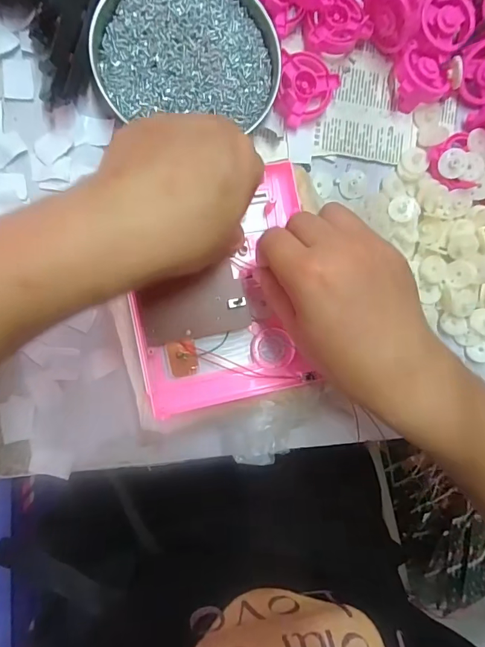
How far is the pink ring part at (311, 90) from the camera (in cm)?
31.9
